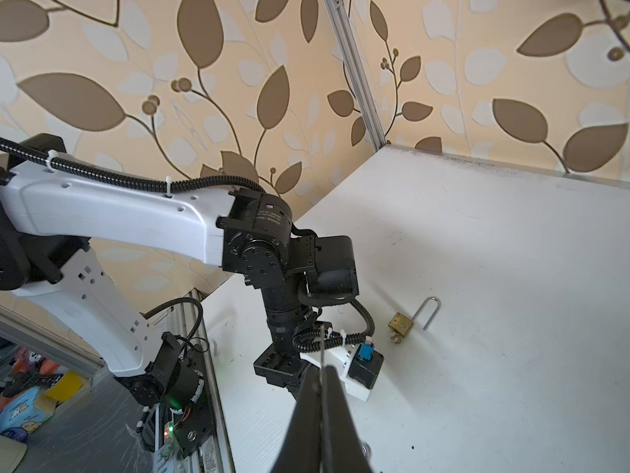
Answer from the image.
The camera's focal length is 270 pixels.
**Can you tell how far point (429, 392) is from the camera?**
around 35 cm

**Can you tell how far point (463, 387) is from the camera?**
around 33 cm

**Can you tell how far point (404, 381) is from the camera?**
around 37 cm

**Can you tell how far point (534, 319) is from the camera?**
around 34 cm

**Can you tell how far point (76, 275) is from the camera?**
around 32 cm

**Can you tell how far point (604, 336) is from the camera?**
around 30 cm

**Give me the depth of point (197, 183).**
around 28 cm

